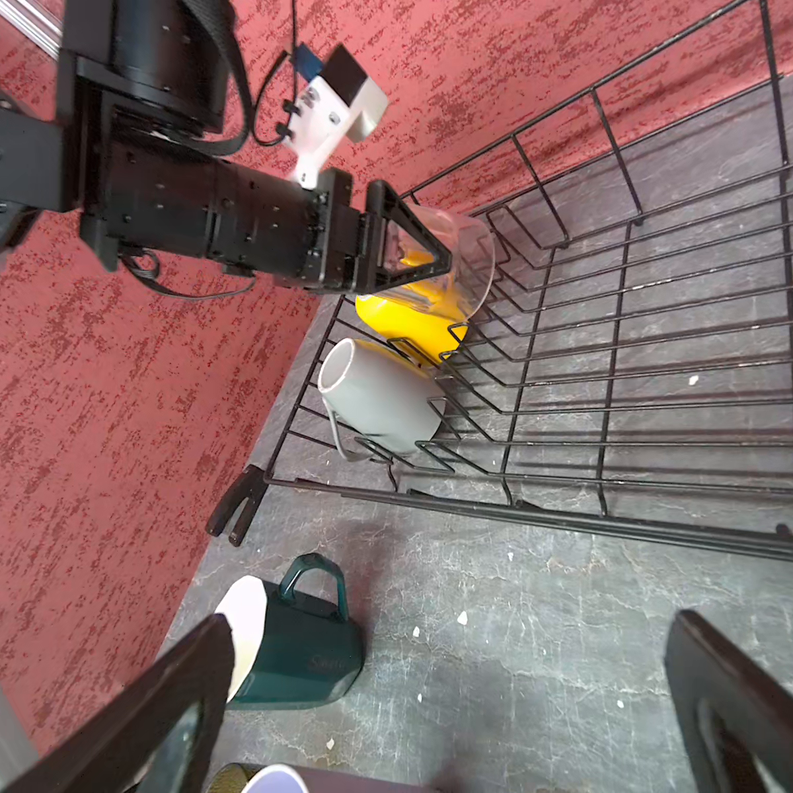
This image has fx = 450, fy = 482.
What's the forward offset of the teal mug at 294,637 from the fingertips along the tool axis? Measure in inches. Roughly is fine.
around 6 in
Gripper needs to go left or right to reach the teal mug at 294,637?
left
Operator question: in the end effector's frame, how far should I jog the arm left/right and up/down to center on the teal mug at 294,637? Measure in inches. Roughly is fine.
5 in left, then 9 in down
